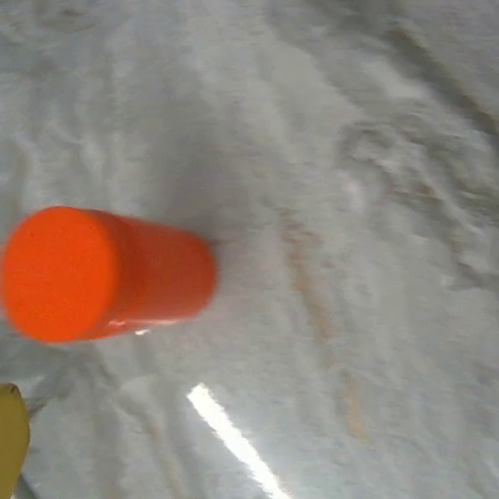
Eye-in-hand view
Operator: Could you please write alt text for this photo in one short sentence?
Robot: A bright orange cylinder on a glossy grey marbled surface, with part of a yellow object at the left edge.
Operator: How far am I from the point @ (104, 274), measured at the fingertips?
Robot: about 4.3 inches
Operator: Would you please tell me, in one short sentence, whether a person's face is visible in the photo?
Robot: No, there is no person's face visible in the photo.
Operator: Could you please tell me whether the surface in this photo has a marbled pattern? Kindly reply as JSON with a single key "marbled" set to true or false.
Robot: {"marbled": true}
